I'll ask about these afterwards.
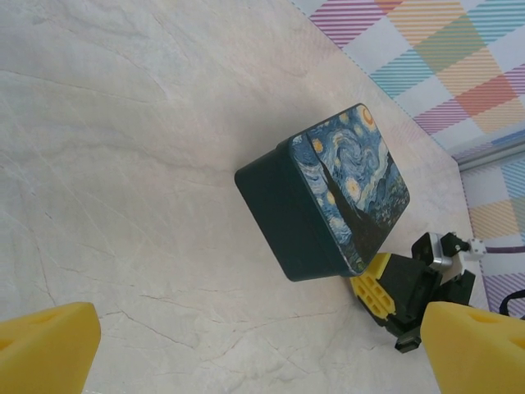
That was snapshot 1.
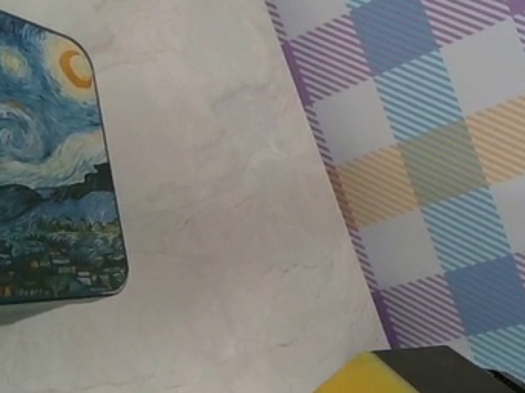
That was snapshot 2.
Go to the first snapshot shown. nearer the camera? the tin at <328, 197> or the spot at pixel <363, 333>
The tin at <328, 197>.
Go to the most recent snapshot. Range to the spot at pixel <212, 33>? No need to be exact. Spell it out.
Sixty centimetres.
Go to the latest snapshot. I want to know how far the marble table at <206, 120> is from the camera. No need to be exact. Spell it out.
Fifty-three centimetres.
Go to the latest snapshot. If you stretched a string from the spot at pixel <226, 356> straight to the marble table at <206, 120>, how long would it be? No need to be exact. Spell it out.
Twenty-one centimetres.
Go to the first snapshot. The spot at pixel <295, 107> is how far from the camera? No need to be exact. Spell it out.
Forty-one centimetres.
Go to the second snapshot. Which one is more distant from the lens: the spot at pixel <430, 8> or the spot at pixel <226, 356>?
The spot at pixel <430, 8>.
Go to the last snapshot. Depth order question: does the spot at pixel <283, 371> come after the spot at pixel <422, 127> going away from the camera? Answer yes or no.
No.
